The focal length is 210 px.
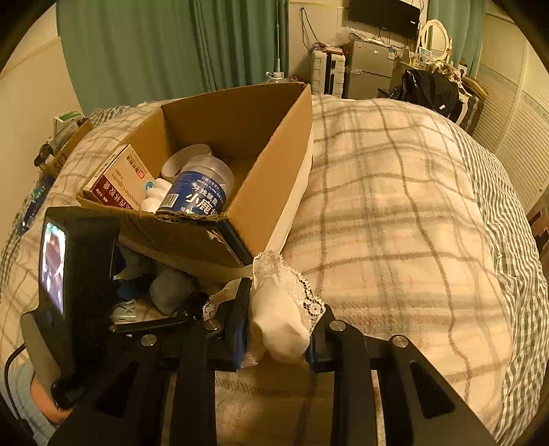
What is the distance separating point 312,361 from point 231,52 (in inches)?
96.50

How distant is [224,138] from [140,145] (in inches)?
4.71

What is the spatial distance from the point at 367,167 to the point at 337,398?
22.6 cm

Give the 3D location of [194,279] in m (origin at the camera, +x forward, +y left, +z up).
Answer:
(0.205, 0.083, -0.051)

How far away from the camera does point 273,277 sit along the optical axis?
93 mm

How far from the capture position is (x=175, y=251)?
0.452 ft

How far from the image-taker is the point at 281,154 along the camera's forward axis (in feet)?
0.448

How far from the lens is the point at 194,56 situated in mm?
1474

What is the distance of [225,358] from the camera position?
2.40 inches

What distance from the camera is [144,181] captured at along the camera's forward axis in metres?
0.223

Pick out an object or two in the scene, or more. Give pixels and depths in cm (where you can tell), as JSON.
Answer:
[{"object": "white lace-trimmed cloth", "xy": [280, 323]}, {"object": "blue-labelled jar", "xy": [197, 192], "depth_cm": 18.6}, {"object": "white tape roll", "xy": [187, 156]}, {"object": "box", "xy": [275, 192], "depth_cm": 13.9}, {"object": "medicine carton", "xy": [118, 178], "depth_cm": 18.6}]

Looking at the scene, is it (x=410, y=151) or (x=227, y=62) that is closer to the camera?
(x=410, y=151)

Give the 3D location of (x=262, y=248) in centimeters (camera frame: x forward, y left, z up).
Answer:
(13.6, 0.8, -1.1)

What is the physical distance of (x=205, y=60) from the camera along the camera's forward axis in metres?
1.584

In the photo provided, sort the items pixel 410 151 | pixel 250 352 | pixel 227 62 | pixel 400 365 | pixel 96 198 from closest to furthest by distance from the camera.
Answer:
pixel 400 365, pixel 250 352, pixel 96 198, pixel 410 151, pixel 227 62

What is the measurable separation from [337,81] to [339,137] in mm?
1666

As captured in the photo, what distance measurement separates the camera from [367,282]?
12.8 cm

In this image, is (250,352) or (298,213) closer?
(250,352)
